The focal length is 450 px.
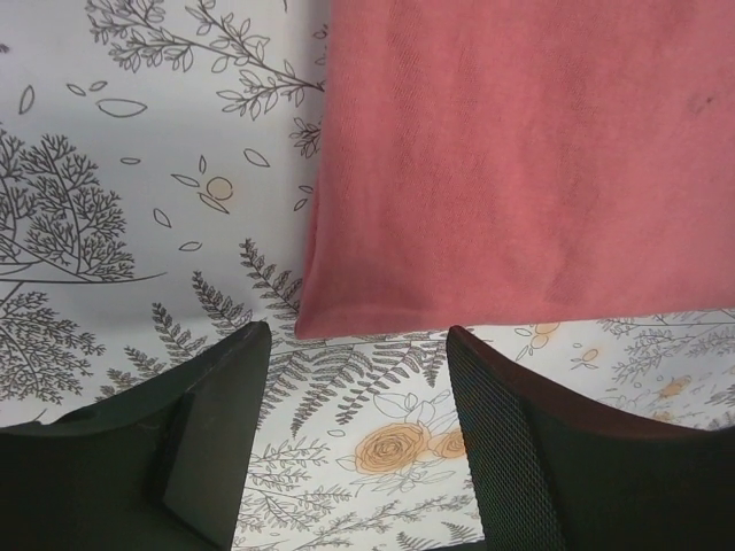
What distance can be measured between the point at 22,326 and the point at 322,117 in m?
0.113

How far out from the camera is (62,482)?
52 mm

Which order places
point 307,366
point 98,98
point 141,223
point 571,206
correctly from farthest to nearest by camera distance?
point 307,366
point 571,206
point 141,223
point 98,98

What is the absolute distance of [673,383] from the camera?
270 millimetres

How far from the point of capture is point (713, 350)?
26.1 centimetres

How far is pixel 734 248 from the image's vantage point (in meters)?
0.196

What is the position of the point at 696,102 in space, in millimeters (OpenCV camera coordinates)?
(110, -58, 145)

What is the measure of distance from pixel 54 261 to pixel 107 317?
0.024 metres

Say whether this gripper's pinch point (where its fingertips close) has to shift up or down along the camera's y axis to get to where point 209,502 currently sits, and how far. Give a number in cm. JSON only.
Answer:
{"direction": "down", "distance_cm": 2.9}

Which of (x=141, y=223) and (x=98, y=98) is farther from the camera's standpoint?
(x=141, y=223)

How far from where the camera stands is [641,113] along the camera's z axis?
0.463 ft

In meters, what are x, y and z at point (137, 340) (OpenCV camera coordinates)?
(-0.076, 0.021, 0.153)

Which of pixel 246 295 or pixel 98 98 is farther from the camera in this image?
pixel 246 295

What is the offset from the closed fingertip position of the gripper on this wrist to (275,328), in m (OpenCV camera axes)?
(-0.029, 0.000, 0.017)

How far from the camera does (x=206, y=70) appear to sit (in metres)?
0.115

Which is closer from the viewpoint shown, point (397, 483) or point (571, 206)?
point (571, 206)

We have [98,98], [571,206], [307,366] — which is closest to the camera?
[98,98]

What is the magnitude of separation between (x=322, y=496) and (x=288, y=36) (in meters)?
0.215

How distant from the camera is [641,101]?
139 millimetres

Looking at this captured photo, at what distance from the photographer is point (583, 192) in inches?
5.98

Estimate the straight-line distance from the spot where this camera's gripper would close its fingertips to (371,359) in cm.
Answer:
4.3

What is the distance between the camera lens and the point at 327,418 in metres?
0.203

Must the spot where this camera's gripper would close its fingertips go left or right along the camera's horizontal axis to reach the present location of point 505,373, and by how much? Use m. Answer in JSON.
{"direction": "right", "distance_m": 0.034}

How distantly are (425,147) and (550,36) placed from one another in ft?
0.144

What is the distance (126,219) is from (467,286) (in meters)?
0.113

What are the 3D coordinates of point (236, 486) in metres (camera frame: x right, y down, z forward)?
(-0.031, 0.053, 0.114)

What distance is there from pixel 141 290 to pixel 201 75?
0.070 meters
